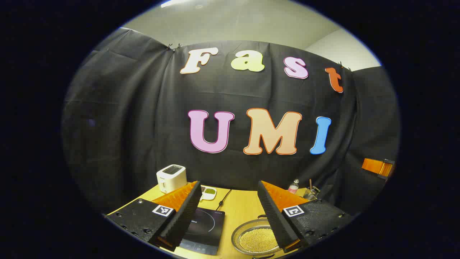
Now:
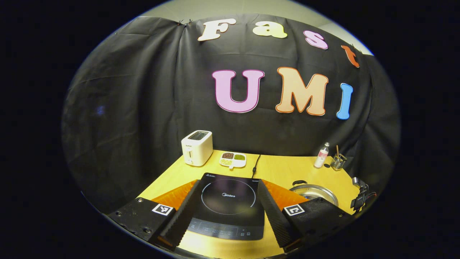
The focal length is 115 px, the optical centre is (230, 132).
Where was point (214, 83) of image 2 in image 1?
[189, 123]
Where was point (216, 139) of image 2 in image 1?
[190, 173]
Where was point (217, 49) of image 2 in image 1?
[195, 86]
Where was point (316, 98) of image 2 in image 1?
[286, 138]
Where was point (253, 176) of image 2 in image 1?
[217, 208]
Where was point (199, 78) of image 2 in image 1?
[177, 115]
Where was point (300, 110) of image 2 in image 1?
[269, 151]
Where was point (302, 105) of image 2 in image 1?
[271, 146]
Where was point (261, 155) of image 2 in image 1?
[232, 190]
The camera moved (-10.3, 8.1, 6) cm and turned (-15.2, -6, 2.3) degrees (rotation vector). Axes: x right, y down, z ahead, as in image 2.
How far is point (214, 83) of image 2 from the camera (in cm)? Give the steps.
Same point in image 1: (189, 123)
Lens distortion: too large to triangulate
Depth by eye ≈ 63.6 cm
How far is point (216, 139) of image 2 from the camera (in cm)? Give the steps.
Same point in image 1: (190, 173)
Lens distortion: too large to triangulate
Depth by eye ≈ 75.9 cm
